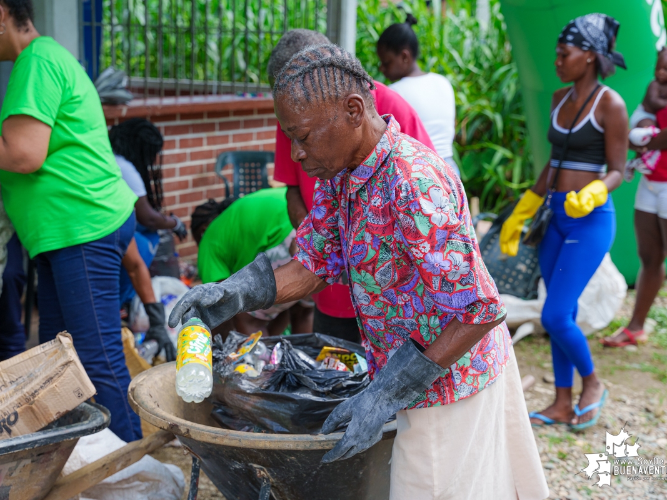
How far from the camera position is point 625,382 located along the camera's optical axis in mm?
4261

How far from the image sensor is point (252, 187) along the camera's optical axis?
18.6 feet

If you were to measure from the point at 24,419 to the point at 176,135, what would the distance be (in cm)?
348

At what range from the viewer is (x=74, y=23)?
4292mm

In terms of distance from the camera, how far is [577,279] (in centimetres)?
340

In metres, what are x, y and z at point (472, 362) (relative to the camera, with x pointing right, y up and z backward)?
(0.36, -0.29, -1.80)

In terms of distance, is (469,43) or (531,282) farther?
(469,43)

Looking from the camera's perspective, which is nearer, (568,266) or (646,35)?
(568,266)

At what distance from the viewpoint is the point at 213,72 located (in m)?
7.53

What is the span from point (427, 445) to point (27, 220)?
184 cm

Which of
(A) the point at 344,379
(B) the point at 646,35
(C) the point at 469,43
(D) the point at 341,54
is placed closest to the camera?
(D) the point at 341,54

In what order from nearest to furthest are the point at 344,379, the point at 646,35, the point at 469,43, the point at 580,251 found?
the point at 344,379 < the point at 580,251 < the point at 646,35 < the point at 469,43

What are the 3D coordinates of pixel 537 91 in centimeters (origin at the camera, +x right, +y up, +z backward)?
(162, 125, -554)

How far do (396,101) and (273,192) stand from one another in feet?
3.78

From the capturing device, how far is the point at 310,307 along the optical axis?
382cm

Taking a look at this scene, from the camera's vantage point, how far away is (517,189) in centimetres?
752

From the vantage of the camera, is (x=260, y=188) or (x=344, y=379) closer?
(x=344, y=379)

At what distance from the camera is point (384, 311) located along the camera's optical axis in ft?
5.92

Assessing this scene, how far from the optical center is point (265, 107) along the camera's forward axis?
5.97 meters

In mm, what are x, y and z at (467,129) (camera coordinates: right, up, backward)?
(1533, 1380, -7977)

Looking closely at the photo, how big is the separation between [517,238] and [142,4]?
20.4 ft

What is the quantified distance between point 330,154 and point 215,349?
1041 millimetres

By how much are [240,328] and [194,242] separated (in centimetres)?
257
